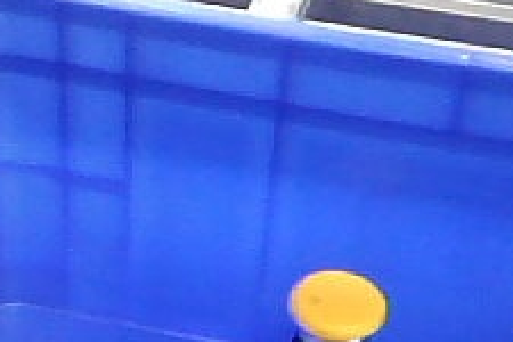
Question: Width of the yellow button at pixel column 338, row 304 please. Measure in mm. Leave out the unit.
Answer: 36

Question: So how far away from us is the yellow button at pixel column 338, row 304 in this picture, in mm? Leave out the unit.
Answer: 421

